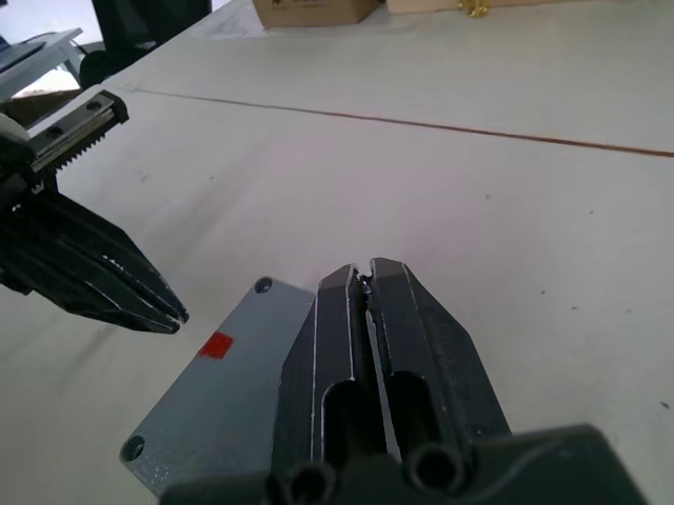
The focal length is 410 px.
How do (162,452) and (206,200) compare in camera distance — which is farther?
(206,200)

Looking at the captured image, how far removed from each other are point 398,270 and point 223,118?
0.316 m

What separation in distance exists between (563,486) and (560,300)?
0.504 feet

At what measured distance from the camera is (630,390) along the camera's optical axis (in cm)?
15.0

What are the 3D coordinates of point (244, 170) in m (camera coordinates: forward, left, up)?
(0.288, 0.065, 0.056)

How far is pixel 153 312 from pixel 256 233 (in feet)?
0.304

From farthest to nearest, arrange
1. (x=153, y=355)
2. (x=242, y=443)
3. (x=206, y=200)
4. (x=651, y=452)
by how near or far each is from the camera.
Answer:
(x=206, y=200)
(x=153, y=355)
(x=651, y=452)
(x=242, y=443)

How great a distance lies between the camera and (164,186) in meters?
0.298

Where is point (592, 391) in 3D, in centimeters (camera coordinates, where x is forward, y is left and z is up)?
(15.1, -9.5, -5.2)

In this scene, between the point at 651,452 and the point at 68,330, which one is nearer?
the point at 651,452

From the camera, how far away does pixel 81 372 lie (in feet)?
0.631

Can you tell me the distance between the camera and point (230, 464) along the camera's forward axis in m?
0.105

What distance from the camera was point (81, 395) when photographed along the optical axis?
18.3 cm

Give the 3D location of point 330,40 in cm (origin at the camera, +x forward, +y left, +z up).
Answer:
(43.3, 0.8, 22.5)

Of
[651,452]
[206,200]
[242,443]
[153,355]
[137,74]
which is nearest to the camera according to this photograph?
[242,443]

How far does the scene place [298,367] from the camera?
67mm

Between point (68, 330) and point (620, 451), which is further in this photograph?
point (68, 330)

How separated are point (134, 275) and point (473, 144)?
0.210 m

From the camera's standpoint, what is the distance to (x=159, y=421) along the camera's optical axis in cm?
12.2

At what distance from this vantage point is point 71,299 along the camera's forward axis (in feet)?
0.462

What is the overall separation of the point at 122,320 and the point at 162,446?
0.178ft

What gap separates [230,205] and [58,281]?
133 millimetres

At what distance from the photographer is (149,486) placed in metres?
0.120
